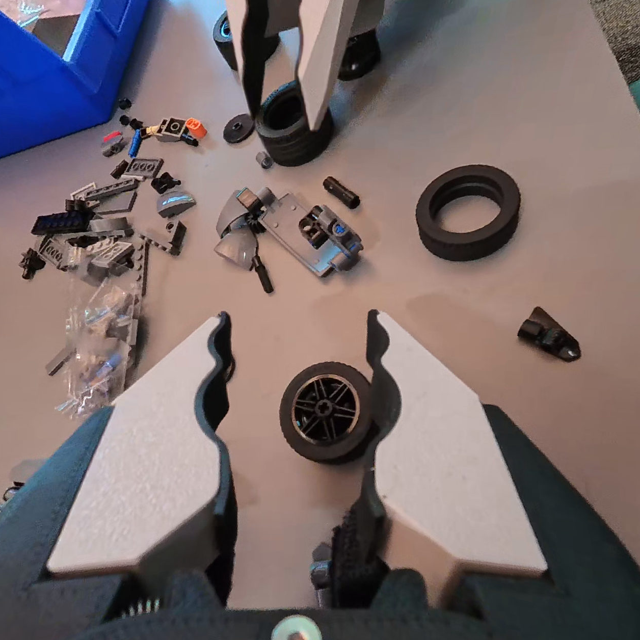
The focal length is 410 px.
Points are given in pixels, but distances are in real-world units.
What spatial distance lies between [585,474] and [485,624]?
118 mm

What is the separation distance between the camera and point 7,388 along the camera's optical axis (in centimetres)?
26.4

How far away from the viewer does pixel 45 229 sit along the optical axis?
12.31 inches

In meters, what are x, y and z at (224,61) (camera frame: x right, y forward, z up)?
(-0.075, 0.333, 0.196)

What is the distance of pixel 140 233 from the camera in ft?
0.89

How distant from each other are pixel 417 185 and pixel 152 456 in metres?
0.19

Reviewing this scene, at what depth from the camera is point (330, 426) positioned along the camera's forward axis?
166mm

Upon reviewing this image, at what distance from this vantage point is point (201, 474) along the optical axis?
7.2cm

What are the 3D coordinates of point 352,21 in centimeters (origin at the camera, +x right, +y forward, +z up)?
(1.5, 22.2, 14.7)

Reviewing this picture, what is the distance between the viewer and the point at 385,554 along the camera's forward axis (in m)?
0.07

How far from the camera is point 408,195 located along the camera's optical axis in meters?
0.22

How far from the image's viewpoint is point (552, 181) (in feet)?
0.64

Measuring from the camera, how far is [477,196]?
0.20 meters

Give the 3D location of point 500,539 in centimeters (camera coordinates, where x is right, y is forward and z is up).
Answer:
(2.8, 6.3, -3.5)

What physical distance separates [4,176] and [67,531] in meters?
0.45
